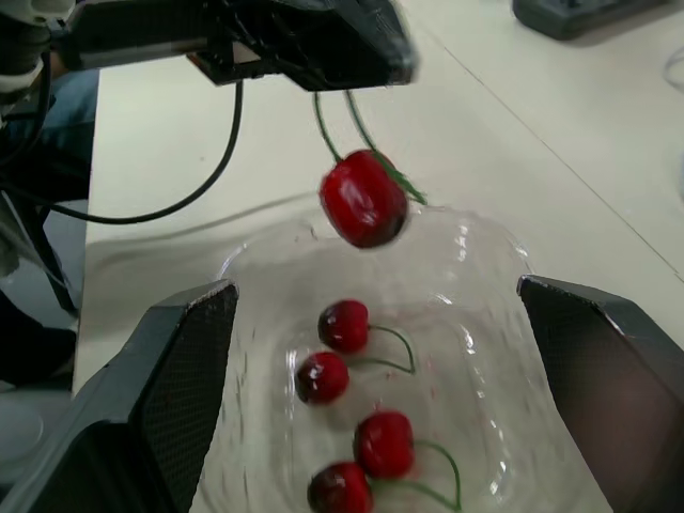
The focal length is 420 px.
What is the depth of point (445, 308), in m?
0.26
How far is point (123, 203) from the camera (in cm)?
35.3
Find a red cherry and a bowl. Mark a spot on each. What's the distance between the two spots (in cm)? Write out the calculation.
Red cherry: at (364, 203), depth ≈ 11.3 cm
Bowl: at (438, 285), depth ≈ 27.9 cm
Offset across the image ≈ 6.6 cm
Depth offset = 27.9 - 11.3 = 16.6 cm
Straight-line distance = √(offset across the image² + depth offset²) = √(6.6² + 16.6²) = 17.9 cm
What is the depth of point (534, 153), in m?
0.35
